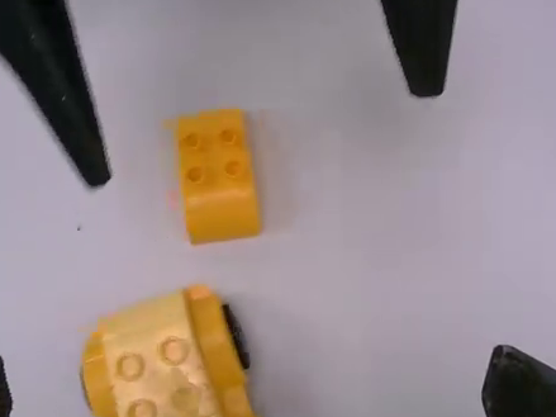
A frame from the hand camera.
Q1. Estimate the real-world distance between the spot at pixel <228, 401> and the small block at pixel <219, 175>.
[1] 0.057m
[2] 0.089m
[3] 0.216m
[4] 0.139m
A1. 2

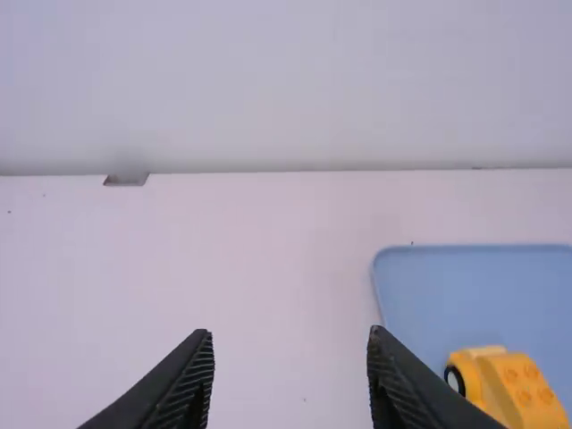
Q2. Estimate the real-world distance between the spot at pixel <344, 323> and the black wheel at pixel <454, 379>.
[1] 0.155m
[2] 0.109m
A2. 2

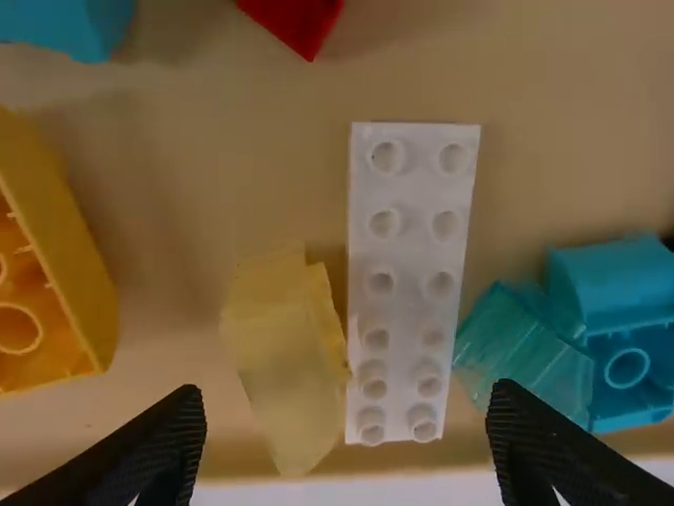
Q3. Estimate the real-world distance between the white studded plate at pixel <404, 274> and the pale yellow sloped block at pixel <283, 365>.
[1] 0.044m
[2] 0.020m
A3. 1

